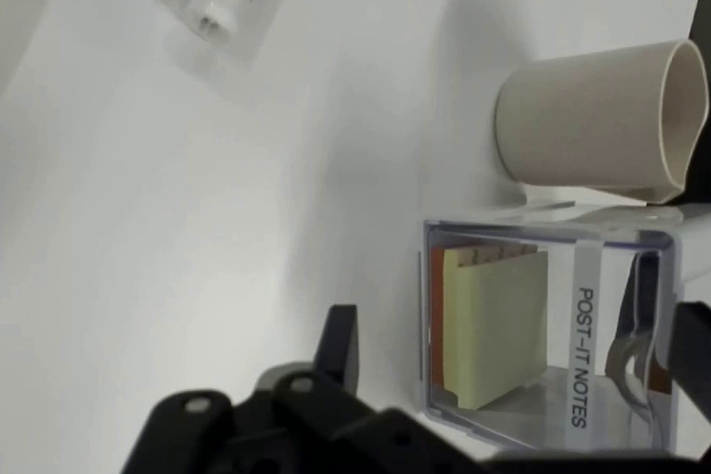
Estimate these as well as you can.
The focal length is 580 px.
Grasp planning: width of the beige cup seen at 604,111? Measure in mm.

80 mm.

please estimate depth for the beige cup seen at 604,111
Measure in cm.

31.0 cm.

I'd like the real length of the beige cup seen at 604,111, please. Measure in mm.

123 mm.

